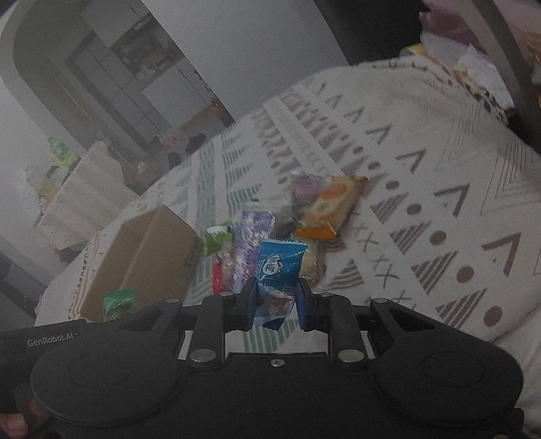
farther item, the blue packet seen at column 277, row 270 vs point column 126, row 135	point column 126, row 135
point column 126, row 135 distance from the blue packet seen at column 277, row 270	366 cm
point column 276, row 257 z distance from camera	14 cm
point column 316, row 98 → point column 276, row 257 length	46 cm
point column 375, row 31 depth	46 cm
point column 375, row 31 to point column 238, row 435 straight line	71 cm
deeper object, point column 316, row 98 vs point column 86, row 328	point column 316, row 98
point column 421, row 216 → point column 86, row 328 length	29 cm
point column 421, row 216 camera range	23 cm
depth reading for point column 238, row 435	3 cm
